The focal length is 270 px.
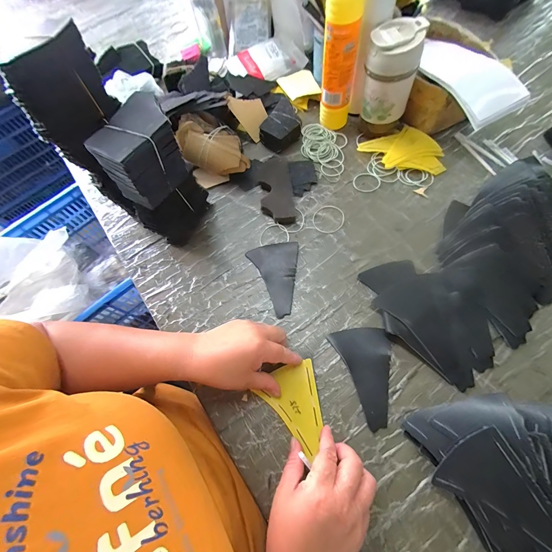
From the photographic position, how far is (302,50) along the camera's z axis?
0.597 metres

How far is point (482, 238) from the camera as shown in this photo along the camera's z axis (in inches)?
15.37

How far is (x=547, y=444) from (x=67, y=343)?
527mm

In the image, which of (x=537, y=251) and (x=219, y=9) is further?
(x=219, y=9)

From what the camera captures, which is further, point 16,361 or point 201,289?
point 201,289

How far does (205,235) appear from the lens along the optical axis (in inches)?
18.66

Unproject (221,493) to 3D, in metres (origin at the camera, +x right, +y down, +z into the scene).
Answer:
(-0.061, 0.244, 0.306)

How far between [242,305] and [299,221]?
0.571 ft

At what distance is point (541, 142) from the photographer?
0.475 meters

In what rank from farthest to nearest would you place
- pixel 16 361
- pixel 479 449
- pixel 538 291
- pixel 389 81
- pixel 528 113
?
pixel 528 113
pixel 389 81
pixel 538 291
pixel 479 449
pixel 16 361

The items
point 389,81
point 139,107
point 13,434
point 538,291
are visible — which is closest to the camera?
point 13,434

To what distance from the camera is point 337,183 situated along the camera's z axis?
493 millimetres

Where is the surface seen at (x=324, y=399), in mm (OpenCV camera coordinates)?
(62, 159, 351)

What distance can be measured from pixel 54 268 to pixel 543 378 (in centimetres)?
94.7

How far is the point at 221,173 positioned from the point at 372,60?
29.2 centimetres

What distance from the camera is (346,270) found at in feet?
1.390

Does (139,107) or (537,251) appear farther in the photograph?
(537,251)

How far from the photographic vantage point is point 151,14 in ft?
2.663

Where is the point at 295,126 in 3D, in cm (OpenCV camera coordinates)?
(3.7, -28.4, 51.8)

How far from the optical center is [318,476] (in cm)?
27.1

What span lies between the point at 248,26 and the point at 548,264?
738 mm

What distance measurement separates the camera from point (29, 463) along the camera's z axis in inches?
6.83

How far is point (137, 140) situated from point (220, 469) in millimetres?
399
